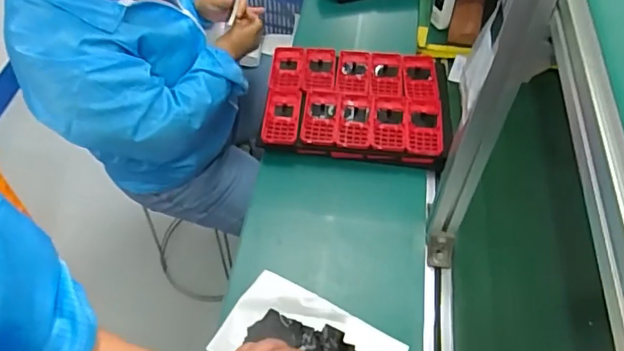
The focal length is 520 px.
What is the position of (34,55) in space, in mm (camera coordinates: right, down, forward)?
(-447, -192, 840)

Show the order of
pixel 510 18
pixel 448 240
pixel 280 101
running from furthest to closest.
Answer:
pixel 280 101
pixel 448 240
pixel 510 18

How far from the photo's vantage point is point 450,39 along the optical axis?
3.962 ft

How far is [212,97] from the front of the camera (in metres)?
1.022

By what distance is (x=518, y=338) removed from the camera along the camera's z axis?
87.1cm

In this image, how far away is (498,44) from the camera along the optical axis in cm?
52.9

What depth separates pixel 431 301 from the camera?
837 millimetres

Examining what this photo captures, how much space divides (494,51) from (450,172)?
232 millimetres

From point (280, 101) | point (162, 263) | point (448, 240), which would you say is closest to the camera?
point (448, 240)

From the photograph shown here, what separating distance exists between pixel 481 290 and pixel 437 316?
11.9 cm

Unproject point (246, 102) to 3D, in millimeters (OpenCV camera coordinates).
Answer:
(-166, -185, 1323)

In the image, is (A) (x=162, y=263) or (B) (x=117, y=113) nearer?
(B) (x=117, y=113)

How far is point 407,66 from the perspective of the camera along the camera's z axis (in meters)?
1.080

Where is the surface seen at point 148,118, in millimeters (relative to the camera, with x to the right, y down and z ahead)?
(-287, -100, 916)

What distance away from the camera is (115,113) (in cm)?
88.1

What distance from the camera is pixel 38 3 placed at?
0.853 metres

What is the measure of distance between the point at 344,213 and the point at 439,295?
0.202m

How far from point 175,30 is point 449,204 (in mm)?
591

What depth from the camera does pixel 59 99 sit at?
34.05 inches

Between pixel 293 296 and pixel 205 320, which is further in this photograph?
pixel 205 320

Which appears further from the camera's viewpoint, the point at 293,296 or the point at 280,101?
the point at 280,101

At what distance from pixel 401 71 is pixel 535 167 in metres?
0.348

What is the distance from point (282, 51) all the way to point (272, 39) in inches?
43.54
